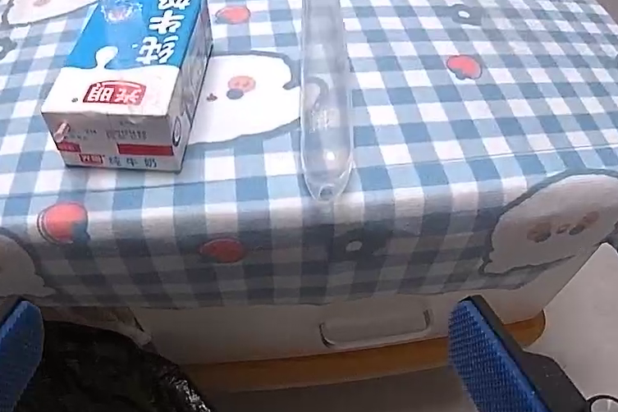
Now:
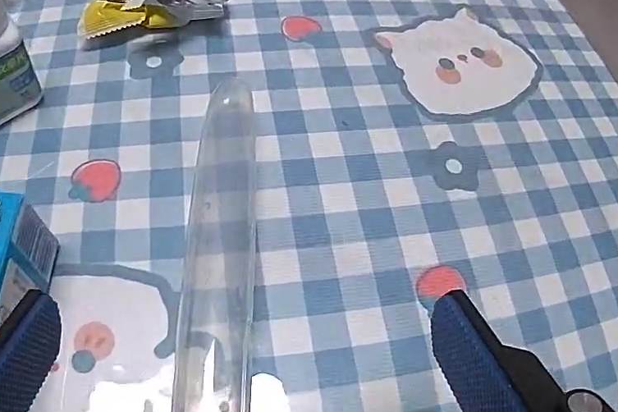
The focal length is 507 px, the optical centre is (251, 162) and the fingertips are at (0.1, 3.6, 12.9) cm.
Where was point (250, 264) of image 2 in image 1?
[342, 46]
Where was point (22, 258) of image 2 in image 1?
[204, 20]
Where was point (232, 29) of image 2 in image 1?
out of view
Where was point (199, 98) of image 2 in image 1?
out of view
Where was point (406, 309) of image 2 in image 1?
[441, 72]
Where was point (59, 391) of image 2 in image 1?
[216, 111]
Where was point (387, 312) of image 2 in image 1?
[429, 72]
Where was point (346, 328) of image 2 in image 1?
[404, 78]
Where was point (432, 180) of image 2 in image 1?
[450, 19]
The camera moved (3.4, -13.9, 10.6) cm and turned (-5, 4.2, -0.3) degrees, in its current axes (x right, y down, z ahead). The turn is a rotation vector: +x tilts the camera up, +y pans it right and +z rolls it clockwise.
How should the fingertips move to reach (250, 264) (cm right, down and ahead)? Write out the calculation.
In image 1: (342, 46)
Lens distortion: small
Corrected for the turn = (342, 46) rotated by (5, -4.2, 0.3) degrees = (306, 0)
Shift in y = 0 - 264 = -264 px
Pixels from centre = 0 - 162 = -162 px
Depth = (focal length * move down - pixels from centre * move ahead) / shift = (507 * (-13.9) - (-162) * 10.6) / (-264) = (-7047.3 - (-1717.2)) / (-264) = -5330.1 / (-264) = 20.2 cm
Right of the camera = (x - centre x) * depth / focal length = (250 - 251) * 20.2 / 507 = 0.0 cm
Down from the camera = (y - centre y) * depth / focal length = (264 - 162) * 20.2 / 507 = 4.1 cm
Offset = (right, down, depth) - fingertips = (0.0, 4.1, 20.2) - (0.1, 3.6, 12.9) = (-0.1, 0.5, 7.3) cm
Between the fingers? no
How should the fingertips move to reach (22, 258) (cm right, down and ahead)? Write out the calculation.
In image 1: (204, 20)
Lens distortion: significant, but it mostly cancels in the depth
Corrected for the turn = (204, 20) rotated by (5, -4.2, 0.3) degrees = (165, -31)
Shift in y = -31 - 258 = -289 px
Pixels from centre = -31 - 162 = -193 px
Depth = (focal length * move down - pixels from centre * move ahead) / shift = (507 * (-13.9) - (-193) * 10.6) / (-289) = (-7047.3 - (-2045.8)) / (-289) = -5001.5 / (-289) = 17.3 cm
Right of the camera: about -8.5 cm
Down from the camera: about 3.6 cm
Offset = (right, down, depth) - fingertips = (-8.5, 3.6, 17.3) - (0.1, 3.6, 12.9) = (-8.6, 0.0, 4.4) cm
Between the fingers? no
